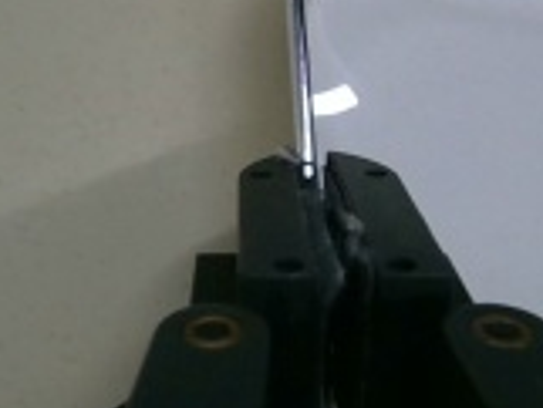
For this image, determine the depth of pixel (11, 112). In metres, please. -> about 0.111 m
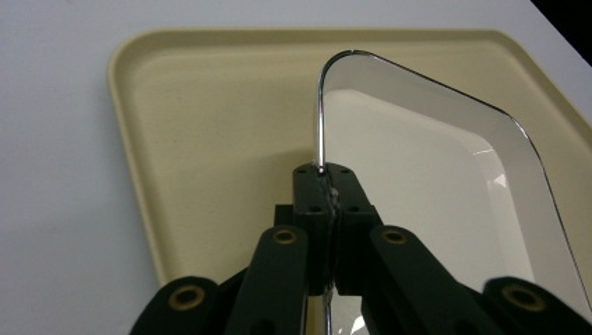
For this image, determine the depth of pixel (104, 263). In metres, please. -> about 0.116 m
